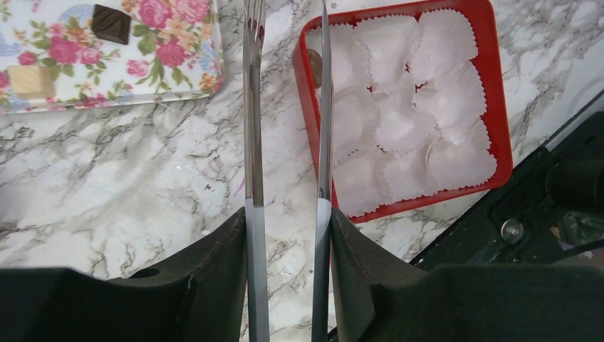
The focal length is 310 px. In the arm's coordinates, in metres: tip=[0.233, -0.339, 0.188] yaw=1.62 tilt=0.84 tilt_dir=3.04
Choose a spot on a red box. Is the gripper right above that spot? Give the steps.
Red box: at (500, 147)
Spot straight below the gripper: (268, 185)
Offset right in the picture ≈ 0.230 m
Offset up in the picture ≈ 0.039 m
Picture right, in the arm's axes = (cos(yaw), sin(yaw)) = (cos(1.62), sin(1.62)) = (-0.049, 0.999)
Picture up, in the arm's axes = (-sin(yaw), cos(yaw)) = (-0.999, -0.049)
Move = offset right · picture right + offset up · picture up = 0.230 · (-0.049, 0.999) + 0.039 · (-0.999, -0.049) = (-0.050, 0.228) m
Target = tip + move = (0.233, -0.339) + (-0.050, 0.228) = (0.183, -0.111) m
Length of the move = √((-0.050)² + 0.228²) = 0.233 m
Lined up (within 0.02 m)? 0.233 ≥ 0.02, so no
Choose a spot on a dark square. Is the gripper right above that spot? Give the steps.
Dark square: at (112, 21)
Spot straight below the gripper: (268, 185)
Offset right in the picture ≈ -0.137 m
Offset up in the picture ≈ 0.148 m
Picture right, in the arm's axes = (cos(yaw), sin(yaw)) = (cos(1.62), sin(1.62)) = (-0.049, 0.999)
Picture up, in the arm's axes = (-sin(yaw), cos(yaw)) = (-0.999, -0.049)
Move = offset right · picture right + offset up · picture up = -0.137 · (-0.049, 0.999) + 0.148 · (-0.999, -0.049) = (-0.141, -0.144) m
Target = tip + move = (0.233, -0.339) + (-0.141, -0.144) = (0.092, -0.483) m
Length of the move = √((-0.141)² + (-0.144)²) = 0.202 m
Lined up (within 0.02 m)? 0.202 ≥ 0.02, so no
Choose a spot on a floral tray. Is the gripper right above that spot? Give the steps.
Floral tray: at (167, 68)
Spot straight below the gripper: (268, 185)
Offset right in the picture ≈ -0.096 m
Offset up in the picture ≈ 0.113 m
Picture right, in the arm's axes = (cos(yaw), sin(yaw)) = (cos(1.62), sin(1.62)) = (-0.049, 0.999)
Picture up, in the arm's axes = (-sin(yaw), cos(yaw)) = (-0.999, -0.049)
Move = offset right · picture right + offset up · picture up = -0.096 · (-0.049, 0.999) + 0.113 · (-0.999, -0.049) = (-0.108, -0.101) m
Target = tip + move = (0.233, -0.339) + (-0.108, -0.101) = (0.125, -0.440) m
Length of the move = √((-0.108)² + (-0.101)²) = 0.148 m
Lined up (within 0.02 m)? 0.148 ≥ 0.02, so no
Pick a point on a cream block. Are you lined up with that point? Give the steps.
Cream block: at (30, 78)
Spot straight below the gripper: (268, 185)
Offset right in the picture ≈ -0.202 m
Offset up in the picture ≈ 0.095 m
Picture right, in the arm's axes = (cos(yaw), sin(yaw)) = (cos(1.62), sin(1.62)) = (-0.049, 0.999)
Picture up, in the arm's axes = (-sin(yaw), cos(yaw)) = (-0.999, -0.049)
Move = offset right · picture right + offset up · picture up = -0.202 · (-0.049, 0.999) + 0.095 · (-0.999, -0.049) = (-0.085, -0.206) m
Target = tip + move = (0.233, -0.339) + (-0.085, -0.206) = (0.148, -0.545) m
Length of the move = √((-0.085)² + (-0.206)²) = 0.223 m
Lined up (within 0.02 m)? 0.223 ≥ 0.02, so no
